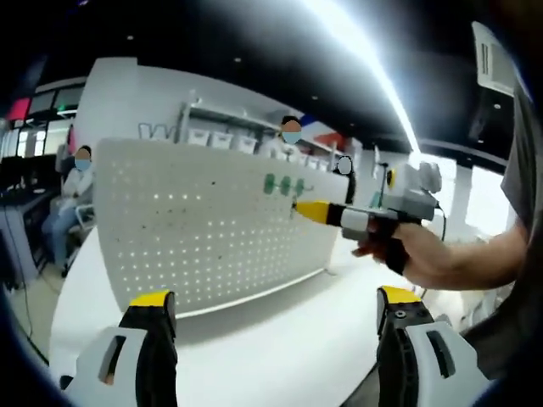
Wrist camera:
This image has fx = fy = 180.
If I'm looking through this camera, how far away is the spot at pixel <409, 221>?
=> I'd estimate 6.6 inches.
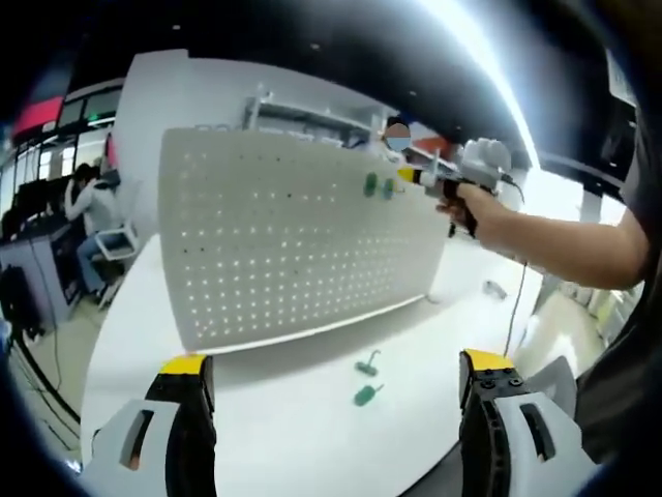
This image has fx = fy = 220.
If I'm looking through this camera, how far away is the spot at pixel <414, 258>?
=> I'd estimate 22.1 inches.
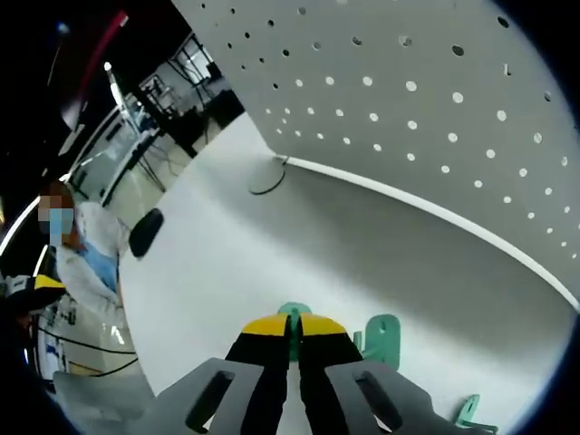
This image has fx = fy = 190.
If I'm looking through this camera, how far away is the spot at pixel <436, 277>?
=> I'd estimate 4.2 inches.
